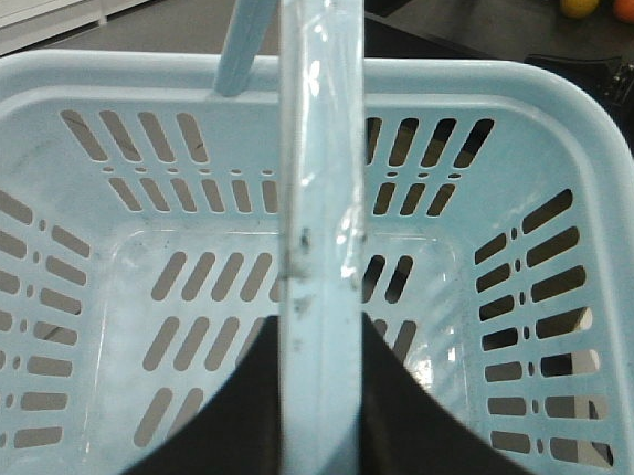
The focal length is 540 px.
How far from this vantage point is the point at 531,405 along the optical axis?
25.8cm

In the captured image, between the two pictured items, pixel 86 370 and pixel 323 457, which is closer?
pixel 323 457

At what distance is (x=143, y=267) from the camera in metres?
0.34

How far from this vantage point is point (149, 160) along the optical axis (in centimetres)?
28.1

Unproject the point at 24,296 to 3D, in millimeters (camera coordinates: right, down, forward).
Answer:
(-143, 29, 271)

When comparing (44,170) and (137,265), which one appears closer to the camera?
(44,170)

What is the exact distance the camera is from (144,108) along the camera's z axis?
0.23 m

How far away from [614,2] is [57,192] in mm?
1447

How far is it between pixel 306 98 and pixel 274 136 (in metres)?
0.16

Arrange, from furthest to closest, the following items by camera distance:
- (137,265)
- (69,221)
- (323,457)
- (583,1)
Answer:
(583,1)
(137,265)
(69,221)
(323,457)

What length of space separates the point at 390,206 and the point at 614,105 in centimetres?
20.0

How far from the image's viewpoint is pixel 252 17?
0.17 m

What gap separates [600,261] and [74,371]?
26.9 cm

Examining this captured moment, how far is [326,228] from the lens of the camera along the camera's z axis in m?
0.09

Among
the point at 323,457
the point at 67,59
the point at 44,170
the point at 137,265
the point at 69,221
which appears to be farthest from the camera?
the point at 137,265

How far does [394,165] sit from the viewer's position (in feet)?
0.95

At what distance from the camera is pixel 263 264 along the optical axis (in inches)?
13.63

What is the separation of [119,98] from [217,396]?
0.18 m

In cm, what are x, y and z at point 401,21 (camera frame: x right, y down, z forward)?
(17.6, -45.0, 112.1)

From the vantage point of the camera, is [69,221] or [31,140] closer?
[31,140]

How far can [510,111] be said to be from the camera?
0.23 meters

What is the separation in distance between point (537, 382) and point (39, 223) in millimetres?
251

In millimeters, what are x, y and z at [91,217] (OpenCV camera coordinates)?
(-128, -12, 310)
